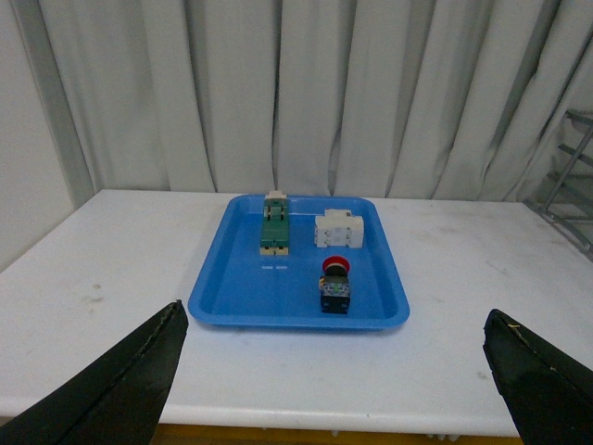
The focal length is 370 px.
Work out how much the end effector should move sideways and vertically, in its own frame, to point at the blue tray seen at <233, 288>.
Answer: left: 9.5 cm; down: 25.7 cm
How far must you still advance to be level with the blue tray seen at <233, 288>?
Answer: 32.1 cm
